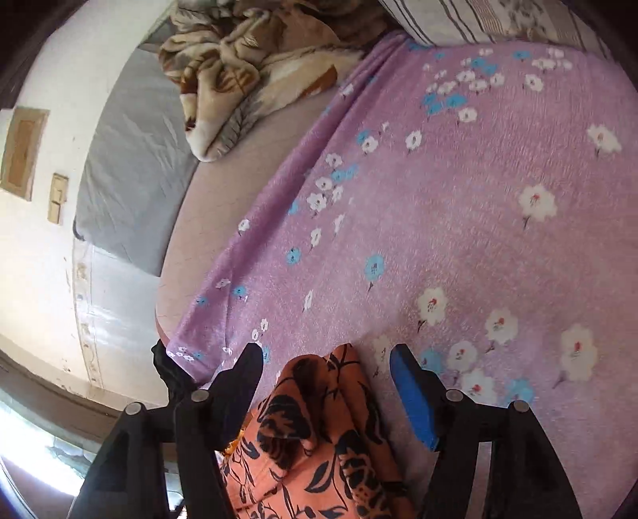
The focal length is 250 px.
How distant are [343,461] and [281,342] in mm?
194

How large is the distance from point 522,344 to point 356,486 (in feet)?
0.367

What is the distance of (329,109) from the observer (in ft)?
0.892

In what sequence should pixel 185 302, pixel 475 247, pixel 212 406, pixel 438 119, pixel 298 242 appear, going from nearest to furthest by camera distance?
pixel 212 406 → pixel 475 247 → pixel 438 119 → pixel 298 242 → pixel 185 302

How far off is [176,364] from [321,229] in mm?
556

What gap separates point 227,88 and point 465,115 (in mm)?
320

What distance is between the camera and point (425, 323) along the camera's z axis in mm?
144

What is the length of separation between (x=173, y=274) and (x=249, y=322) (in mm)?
219

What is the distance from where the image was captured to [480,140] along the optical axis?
13.3cm

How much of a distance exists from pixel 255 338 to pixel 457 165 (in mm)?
331

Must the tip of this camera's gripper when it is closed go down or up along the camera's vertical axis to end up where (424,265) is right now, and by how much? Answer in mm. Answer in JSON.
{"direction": "up", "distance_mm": 47}

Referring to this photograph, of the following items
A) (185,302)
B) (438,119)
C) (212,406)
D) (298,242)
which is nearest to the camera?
(212,406)

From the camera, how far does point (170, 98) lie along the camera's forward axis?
334mm

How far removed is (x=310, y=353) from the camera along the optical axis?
0.778 ft

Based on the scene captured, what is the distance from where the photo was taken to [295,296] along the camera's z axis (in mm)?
297

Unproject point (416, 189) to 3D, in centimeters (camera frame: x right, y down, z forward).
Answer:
(7.6, -7.4, 18.0)

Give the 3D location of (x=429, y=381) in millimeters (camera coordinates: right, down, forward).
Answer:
(41, 39, 84)

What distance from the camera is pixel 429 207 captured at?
6.49 inches

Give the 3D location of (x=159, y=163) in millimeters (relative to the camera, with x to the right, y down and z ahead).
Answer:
(-354, -255, 397)

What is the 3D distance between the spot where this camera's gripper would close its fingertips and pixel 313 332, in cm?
11.5

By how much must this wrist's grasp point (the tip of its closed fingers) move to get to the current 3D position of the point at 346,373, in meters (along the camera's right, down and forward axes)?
(0.015, 0.028, 0.033)

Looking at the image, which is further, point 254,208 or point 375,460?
point 254,208

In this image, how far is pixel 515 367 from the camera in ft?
0.289

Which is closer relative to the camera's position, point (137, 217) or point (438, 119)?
point (438, 119)

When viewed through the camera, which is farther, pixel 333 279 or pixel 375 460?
pixel 333 279

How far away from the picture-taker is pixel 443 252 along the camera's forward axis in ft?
0.481

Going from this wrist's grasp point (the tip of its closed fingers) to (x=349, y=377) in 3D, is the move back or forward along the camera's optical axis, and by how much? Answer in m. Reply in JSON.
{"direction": "forward", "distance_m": 0.031}
